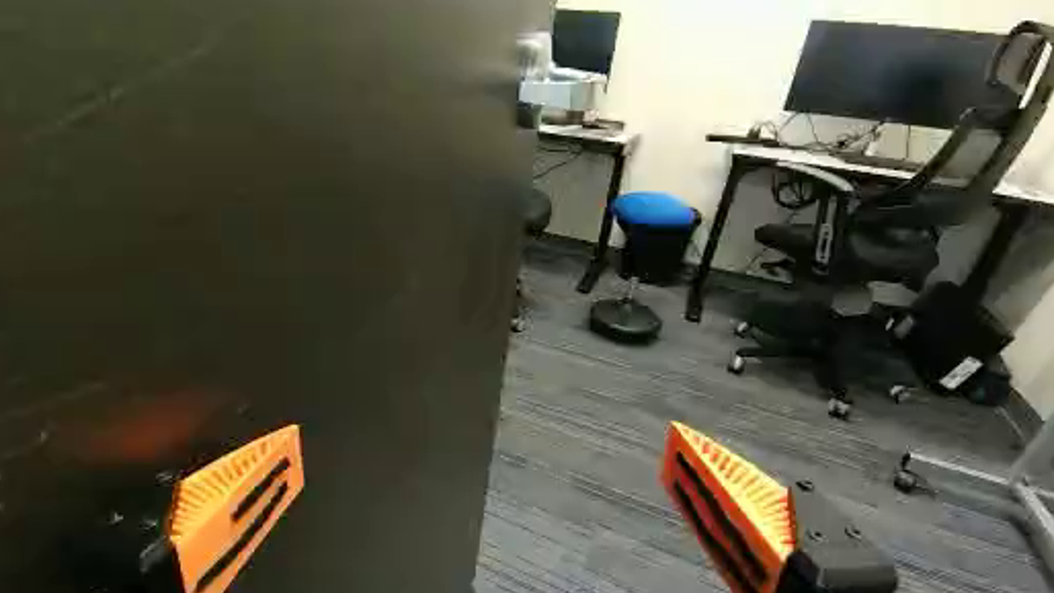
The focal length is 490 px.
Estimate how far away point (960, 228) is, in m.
2.152
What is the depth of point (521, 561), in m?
1.128
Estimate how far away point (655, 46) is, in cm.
241.5
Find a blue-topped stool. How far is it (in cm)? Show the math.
Position in the image: (659, 224)
Endpoints: (610, 338), (663, 194)
Size in pixels = √((663 − 610)² + (338 − 194)²) = 153 px
Physical size ≈ 61.8 cm
Depth = focal length × physical size ÷ size in pixels = 490 × 61.8 ÷ 153 = 197.9 cm
